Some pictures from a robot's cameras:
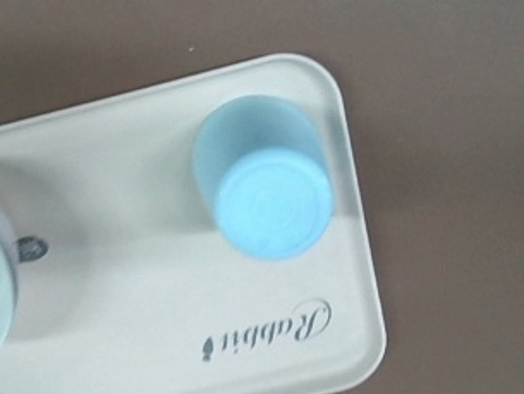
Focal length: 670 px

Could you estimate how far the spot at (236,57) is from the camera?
37.2 cm

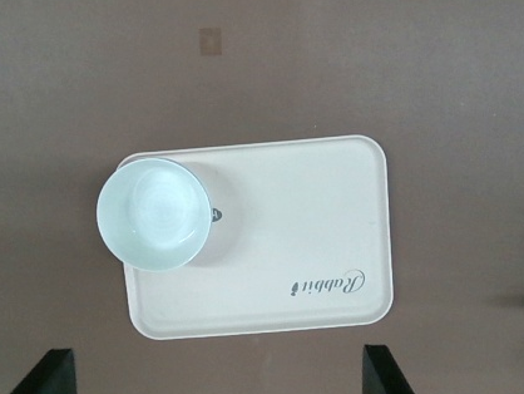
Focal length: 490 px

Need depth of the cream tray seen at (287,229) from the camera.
56.2 cm

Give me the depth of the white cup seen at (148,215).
54.4 cm

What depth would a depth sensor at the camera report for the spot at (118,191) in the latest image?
51.4 cm

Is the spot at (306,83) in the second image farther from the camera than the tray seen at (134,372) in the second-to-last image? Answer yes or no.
yes

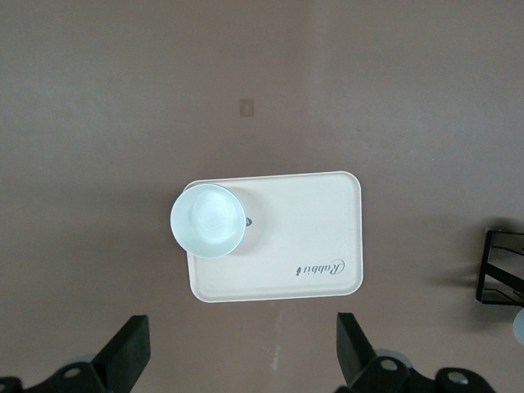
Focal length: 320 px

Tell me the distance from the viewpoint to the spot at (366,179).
54.2 cm

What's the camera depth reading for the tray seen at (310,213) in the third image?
55.0 cm

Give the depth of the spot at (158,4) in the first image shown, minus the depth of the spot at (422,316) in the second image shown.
-22.4 cm

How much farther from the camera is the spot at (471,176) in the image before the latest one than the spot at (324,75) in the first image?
17.5 cm

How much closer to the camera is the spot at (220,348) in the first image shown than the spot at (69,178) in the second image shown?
12.5 cm

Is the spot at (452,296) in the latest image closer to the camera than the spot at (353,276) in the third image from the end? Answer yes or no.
no

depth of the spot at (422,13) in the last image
50.3 cm

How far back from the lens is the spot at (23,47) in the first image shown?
35.4 cm

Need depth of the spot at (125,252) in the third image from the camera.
57.0 cm

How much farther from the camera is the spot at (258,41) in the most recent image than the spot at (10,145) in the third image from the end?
14.6 cm

